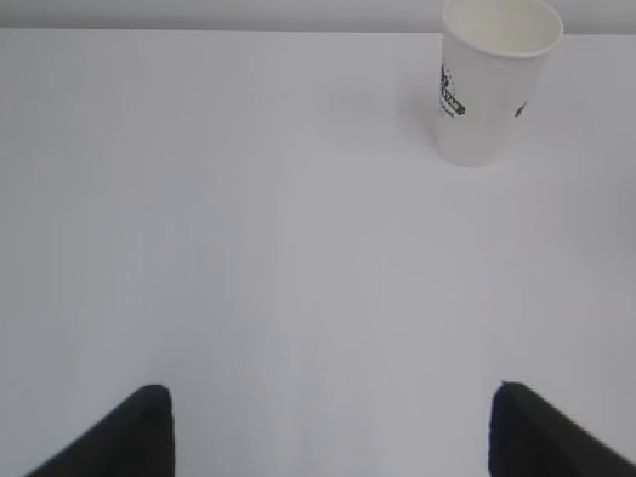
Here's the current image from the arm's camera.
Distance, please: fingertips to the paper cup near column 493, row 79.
approximately 14.5 in
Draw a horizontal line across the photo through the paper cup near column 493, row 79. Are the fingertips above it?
no
